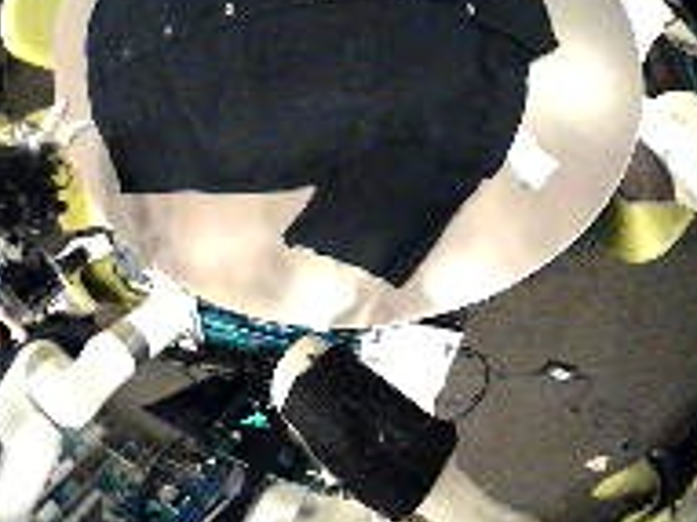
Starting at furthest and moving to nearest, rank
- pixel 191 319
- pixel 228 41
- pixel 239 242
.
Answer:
pixel 191 319
pixel 239 242
pixel 228 41

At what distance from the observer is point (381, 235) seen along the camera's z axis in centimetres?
29.5

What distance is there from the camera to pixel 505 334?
43.73 inches

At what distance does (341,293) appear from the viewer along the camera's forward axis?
337 mm

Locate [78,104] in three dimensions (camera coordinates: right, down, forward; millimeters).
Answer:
(-449, -308, 296)

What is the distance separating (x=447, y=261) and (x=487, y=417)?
1.416 metres

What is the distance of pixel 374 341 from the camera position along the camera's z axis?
0.413 m

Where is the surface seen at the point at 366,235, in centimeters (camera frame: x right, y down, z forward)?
(2.0, -2.7, 29.8)

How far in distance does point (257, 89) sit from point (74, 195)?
3.288 ft

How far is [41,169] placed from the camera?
6.17 inches

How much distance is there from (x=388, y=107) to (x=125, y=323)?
502 millimetres

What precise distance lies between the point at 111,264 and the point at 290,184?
1673 mm

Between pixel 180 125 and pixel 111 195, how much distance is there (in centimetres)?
21.5

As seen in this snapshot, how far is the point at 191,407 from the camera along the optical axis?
0.405m

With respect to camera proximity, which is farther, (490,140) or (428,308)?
(428,308)

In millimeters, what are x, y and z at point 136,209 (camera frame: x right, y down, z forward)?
(-334, -93, 356)

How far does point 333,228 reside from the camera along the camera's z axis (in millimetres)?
299

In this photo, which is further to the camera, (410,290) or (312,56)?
(410,290)

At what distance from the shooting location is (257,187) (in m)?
0.303

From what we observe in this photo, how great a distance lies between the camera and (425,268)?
30.5 centimetres

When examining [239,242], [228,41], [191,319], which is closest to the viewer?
[228,41]

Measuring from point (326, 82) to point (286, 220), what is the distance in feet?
0.516

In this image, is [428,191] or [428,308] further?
[428,308]
